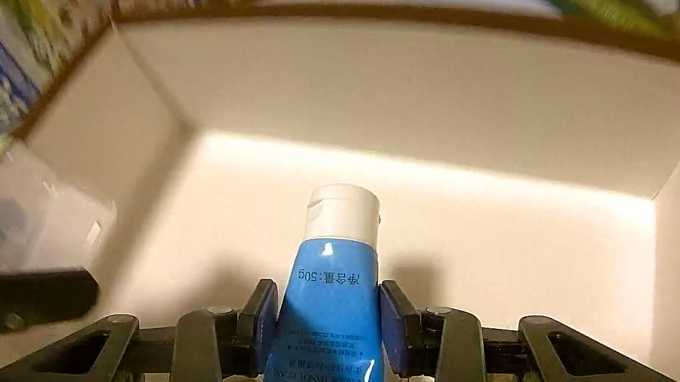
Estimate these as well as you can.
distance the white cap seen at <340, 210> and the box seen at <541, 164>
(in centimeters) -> ~14.4 centimeters
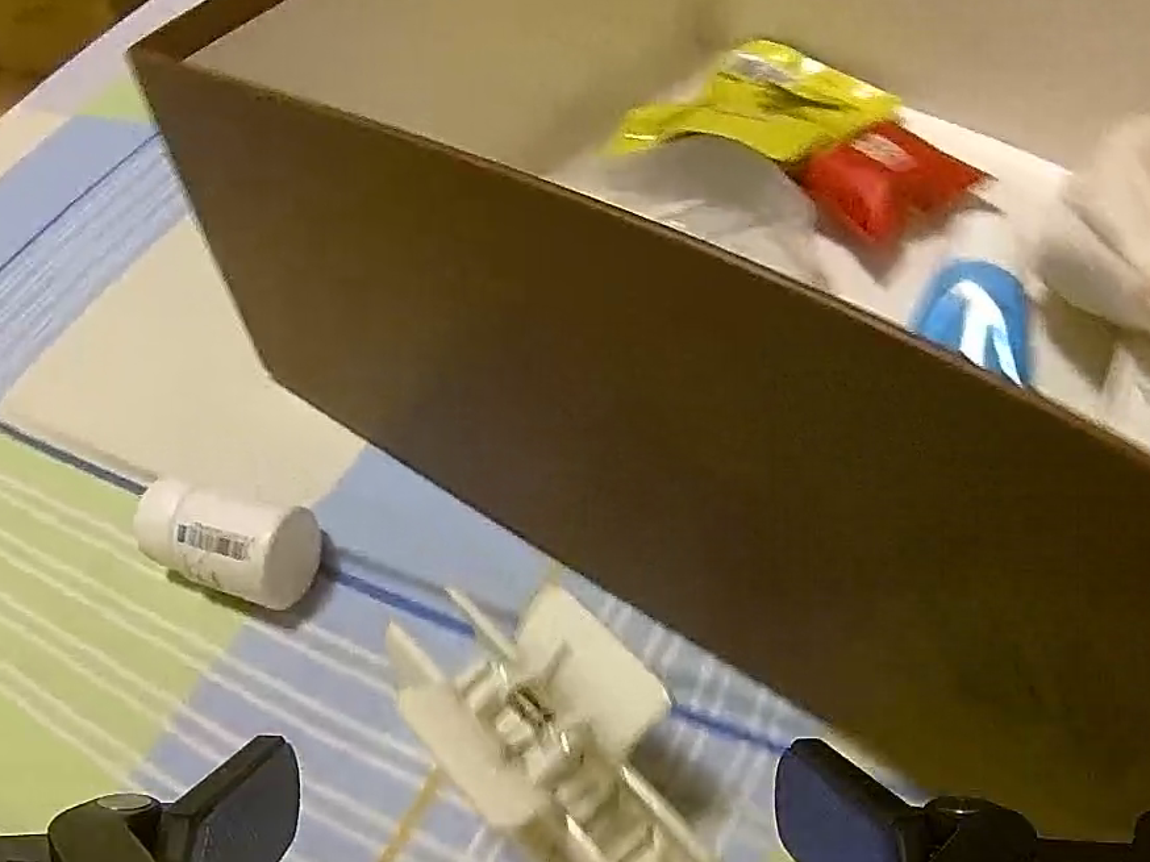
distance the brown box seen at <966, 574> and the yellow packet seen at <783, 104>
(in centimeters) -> ~24.6 centimeters
